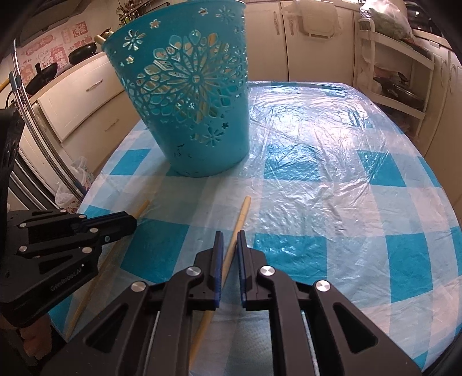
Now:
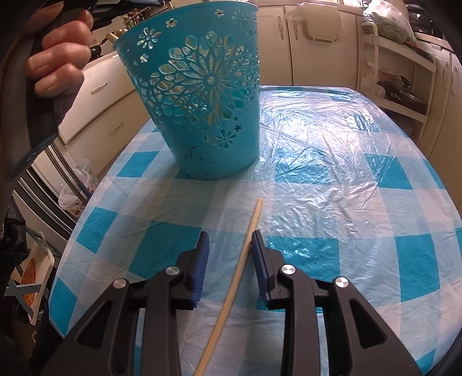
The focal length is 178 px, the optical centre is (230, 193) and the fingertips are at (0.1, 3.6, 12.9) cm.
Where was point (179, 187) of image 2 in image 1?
[169, 184]
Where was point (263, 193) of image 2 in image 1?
[251, 190]
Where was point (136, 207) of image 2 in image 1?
[128, 204]
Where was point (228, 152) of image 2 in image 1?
[216, 150]
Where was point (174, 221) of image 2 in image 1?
[163, 219]
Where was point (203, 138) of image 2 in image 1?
[190, 136]
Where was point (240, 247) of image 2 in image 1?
[227, 244]
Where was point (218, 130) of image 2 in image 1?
[205, 128]
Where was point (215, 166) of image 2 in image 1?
[203, 163]
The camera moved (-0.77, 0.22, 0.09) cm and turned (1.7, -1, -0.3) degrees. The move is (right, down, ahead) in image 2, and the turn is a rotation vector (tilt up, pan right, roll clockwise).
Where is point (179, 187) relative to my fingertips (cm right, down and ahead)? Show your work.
Match in image 1: (169, 184)
Lens distortion: small
With the camera's turn undone = (169, 184) rotated by (-1.7, 1, 0.3) degrees = (173, 189)
Shift in x = 173 - 179 = -6 px, too small to triangulate
Estimated depth ~ 18.3 cm
Right of the camera ~ -5.4 cm
Down from the camera ~ -0.7 cm
Offset = (right, down, depth) - fingertips = (-5.4, -0.7, 18.3) - (0.1, 3.6, 12.9) = (-5.5, -4.3, 5.4) cm
If I closed now, would that point be between the fingertips? no
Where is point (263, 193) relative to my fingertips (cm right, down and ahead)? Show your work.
Match in image 1: (251, 190)
Lens distortion: small
With the camera's turn undone = (251, 190) rotated by (-1.7, 1, 0.3) degrees = (254, 195)
Shift in x = 254 - 263 = -9 px, too small to triangulate
Estimated depth ~ 15.7 cm
Right of the camera = (x - centre x) * depth / focal length = (263 - 230) * 15.7 / 178 = 2.9 cm
Down from the camera = (y - centre y) * depth / focal length = (193 - 193) * 15.7 / 178 = 0.0 cm
Offset = (right, down, depth) - fingertips = (2.9, 0.0, 15.7) - (0.1, 3.6, 12.9) = (2.8, -3.6, 2.8) cm
If I closed now, would that point be between the fingertips? no
